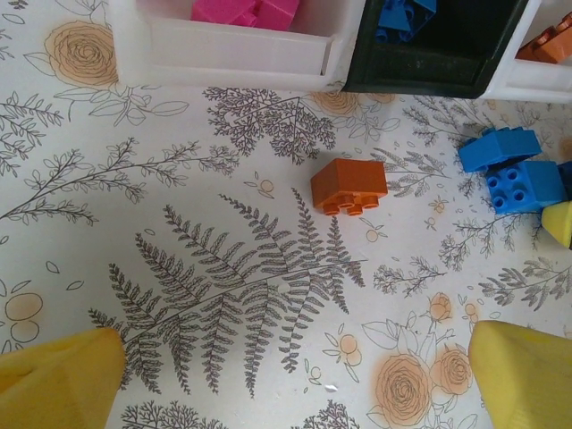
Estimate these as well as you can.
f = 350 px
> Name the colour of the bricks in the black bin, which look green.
They're blue, not green.
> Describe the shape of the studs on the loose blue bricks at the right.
Round, like short cylinders.
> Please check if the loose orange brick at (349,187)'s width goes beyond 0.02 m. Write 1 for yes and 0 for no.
1
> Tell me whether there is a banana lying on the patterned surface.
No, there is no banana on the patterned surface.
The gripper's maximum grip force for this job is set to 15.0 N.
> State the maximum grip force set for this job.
The maximum grip force is 15.0 N.
